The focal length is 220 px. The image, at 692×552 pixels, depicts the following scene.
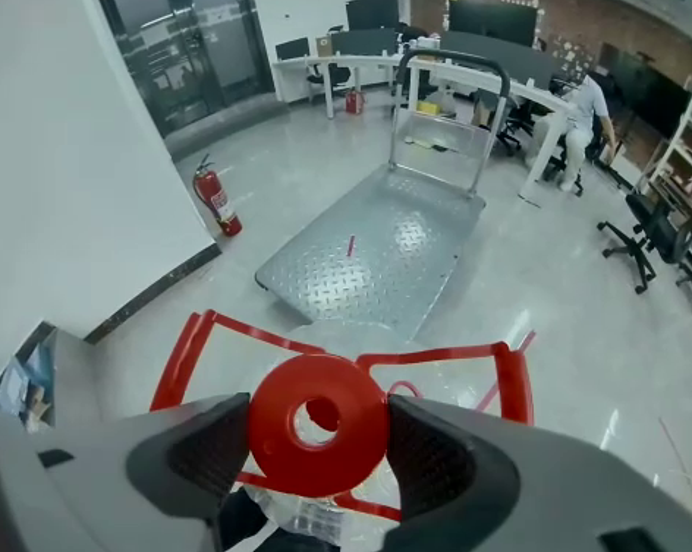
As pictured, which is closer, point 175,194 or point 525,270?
point 175,194

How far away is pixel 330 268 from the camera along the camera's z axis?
0.851 m

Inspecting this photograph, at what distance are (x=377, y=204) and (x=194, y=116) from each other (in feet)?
10.109

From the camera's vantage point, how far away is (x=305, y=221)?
1.306 metres

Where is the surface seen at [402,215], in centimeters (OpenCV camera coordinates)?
(26.3, -27.9, 101.4)

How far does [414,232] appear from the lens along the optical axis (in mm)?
953

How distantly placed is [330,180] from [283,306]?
104.2 cm

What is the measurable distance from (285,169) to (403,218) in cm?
122.9

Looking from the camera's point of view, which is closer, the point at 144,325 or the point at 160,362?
the point at 160,362

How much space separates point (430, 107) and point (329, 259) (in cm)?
178.7

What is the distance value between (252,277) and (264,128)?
8.056ft

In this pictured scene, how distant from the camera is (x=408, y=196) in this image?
1100mm

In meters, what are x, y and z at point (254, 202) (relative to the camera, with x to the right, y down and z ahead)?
(-0.642, -0.532, 1.464)

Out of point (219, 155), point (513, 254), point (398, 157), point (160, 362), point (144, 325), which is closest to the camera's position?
point (160, 362)

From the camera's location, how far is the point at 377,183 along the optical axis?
117.4 centimetres

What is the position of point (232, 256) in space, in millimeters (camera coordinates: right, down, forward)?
(-647, -116, 1169)

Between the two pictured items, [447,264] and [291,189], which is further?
[291,189]

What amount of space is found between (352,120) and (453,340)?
2.642 m

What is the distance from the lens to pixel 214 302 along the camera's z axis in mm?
1000

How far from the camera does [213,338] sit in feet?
2.918

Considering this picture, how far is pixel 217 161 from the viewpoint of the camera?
6.521ft

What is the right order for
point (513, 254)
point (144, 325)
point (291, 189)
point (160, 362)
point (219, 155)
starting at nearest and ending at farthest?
point (160, 362) < point (144, 325) < point (513, 254) < point (291, 189) < point (219, 155)

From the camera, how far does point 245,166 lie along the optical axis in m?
1.834
